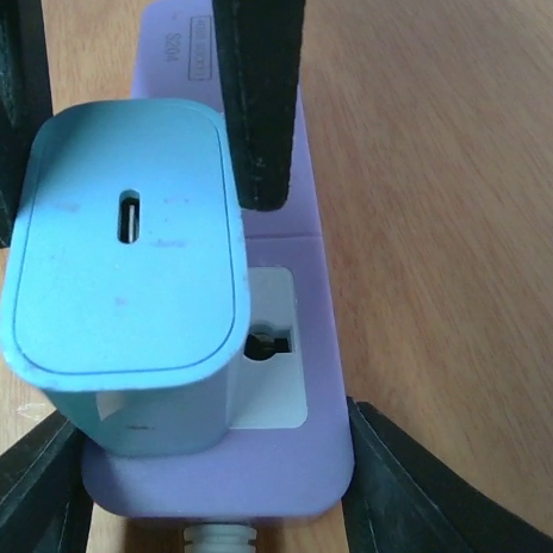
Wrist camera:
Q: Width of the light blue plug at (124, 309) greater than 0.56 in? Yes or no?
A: yes
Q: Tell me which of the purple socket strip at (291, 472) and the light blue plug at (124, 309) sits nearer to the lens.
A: light blue plug
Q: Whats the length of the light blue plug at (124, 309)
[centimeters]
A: 5.4
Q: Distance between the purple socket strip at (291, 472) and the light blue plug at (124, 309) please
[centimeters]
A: 4.8
